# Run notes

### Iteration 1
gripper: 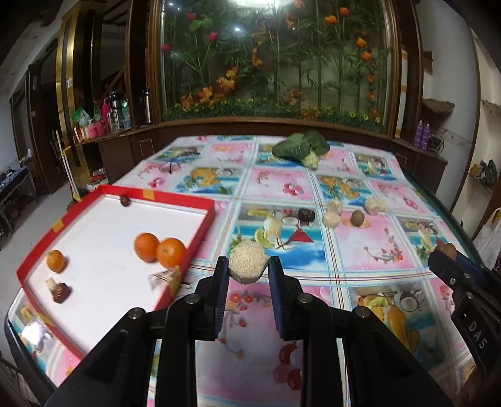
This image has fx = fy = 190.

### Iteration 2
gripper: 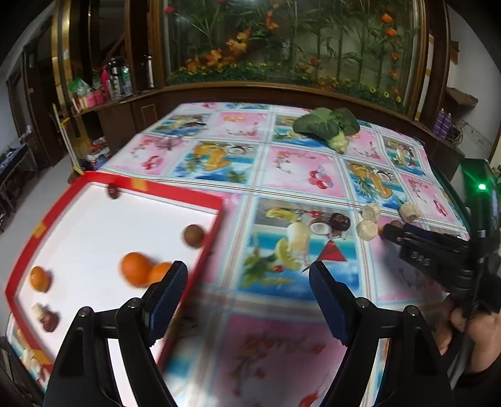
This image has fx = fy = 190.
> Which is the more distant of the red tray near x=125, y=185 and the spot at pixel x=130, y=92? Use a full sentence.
Of the red tray near x=125, y=185 and the spot at pixel x=130, y=92, the more distant from the viewpoint is the spot at pixel x=130, y=92.
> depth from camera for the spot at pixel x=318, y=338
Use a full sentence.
From where the picture was taken, the spot at pixel x=318, y=338 is about 13.1 centimeters away.
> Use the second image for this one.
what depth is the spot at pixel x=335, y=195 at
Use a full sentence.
The z-distance from the camera to the spot at pixel x=335, y=195 is 25.5 centimeters.
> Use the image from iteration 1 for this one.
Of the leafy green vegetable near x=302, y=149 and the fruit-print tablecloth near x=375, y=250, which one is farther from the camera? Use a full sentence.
Of the two, the fruit-print tablecloth near x=375, y=250 and the leafy green vegetable near x=302, y=149, the farther is the leafy green vegetable.
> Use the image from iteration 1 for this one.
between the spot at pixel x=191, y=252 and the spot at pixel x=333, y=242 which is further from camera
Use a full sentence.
Between the spot at pixel x=191, y=252 and the spot at pixel x=333, y=242, the object deeper in the scene is the spot at pixel x=333, y=242.
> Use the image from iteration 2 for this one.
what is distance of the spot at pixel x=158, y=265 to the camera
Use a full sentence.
The photo places the spot at pixel x=158, y=265 at a depth of 14.2 centimeters.
